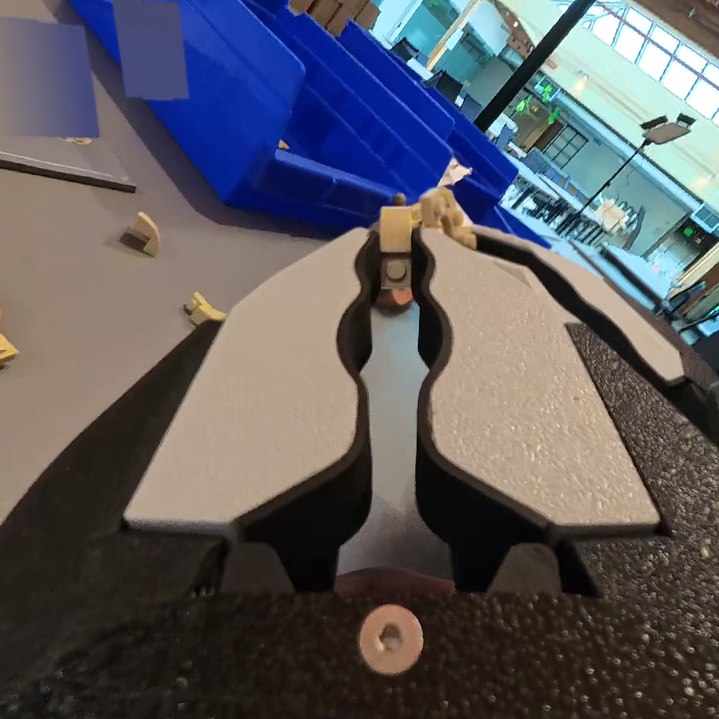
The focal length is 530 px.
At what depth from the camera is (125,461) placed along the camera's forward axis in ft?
0.246

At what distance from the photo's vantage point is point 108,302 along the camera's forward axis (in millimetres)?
218

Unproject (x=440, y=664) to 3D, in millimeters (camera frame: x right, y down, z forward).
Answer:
(8, 26, 52)

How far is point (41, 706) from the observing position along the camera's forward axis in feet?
0.171

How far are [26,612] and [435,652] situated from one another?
0.042 m

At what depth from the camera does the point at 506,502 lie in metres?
0.067

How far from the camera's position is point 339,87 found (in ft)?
1.621

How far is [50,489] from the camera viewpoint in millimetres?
72

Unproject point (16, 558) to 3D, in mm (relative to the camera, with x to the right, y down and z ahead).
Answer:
(-38, 21, 66)

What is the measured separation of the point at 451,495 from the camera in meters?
0.072

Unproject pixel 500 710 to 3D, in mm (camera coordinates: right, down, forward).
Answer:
(12, 29, 49)

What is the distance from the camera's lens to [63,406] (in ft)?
0.581

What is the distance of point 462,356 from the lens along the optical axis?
87 millimetres
